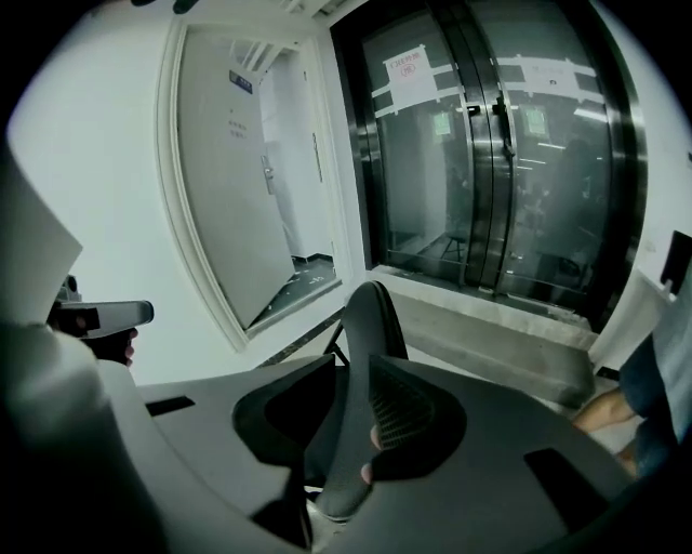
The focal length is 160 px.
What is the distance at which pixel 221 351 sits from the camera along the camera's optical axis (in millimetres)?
742

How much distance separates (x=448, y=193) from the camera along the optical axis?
2.905 ft

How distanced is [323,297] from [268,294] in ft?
1.386

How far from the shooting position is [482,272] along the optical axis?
0.906m

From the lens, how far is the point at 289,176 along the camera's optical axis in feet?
4.994

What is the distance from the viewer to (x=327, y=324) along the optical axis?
1298 millimetres

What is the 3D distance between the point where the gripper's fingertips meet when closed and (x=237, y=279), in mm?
1003

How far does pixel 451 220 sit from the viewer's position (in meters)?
0.941

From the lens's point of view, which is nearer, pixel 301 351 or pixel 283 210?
pixel 301 351

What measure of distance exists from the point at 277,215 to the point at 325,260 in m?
0.751

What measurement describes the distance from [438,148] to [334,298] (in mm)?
1288

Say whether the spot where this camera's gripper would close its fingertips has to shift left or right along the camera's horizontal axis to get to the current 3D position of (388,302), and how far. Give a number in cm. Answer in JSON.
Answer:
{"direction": "right", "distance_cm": 6.7}

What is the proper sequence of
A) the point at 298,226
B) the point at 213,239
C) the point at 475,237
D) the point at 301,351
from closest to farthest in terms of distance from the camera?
the point at 213,239 → the point at 475,237 → the point at 301,351 → the point at 298,226

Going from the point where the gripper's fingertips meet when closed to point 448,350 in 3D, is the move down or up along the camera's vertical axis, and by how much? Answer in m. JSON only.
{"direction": "down", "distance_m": 0.397}

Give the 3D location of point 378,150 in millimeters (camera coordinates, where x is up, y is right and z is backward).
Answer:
(925, 232, -1063)

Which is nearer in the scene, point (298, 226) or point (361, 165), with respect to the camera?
point (361, 165)

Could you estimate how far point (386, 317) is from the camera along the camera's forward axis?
0.210 meters

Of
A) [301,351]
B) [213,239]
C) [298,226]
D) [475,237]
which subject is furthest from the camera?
[298,226]

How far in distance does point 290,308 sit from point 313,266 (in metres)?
0.797

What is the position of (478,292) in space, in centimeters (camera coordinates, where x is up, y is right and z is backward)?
(-12.9, 87.2, -93.0)

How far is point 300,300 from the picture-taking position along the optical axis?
1.123m

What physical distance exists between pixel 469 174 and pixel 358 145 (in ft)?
2.671

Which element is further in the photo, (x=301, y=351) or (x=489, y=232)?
(x=301, y=351)

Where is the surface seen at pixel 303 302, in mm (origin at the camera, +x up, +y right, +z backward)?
(-201, -312, -1108)

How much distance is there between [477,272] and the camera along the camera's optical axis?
3.061ft

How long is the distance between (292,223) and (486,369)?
6.809 ft

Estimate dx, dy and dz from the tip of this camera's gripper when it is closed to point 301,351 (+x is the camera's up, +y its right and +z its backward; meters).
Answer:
(-0.518, -0.339, -1.013)
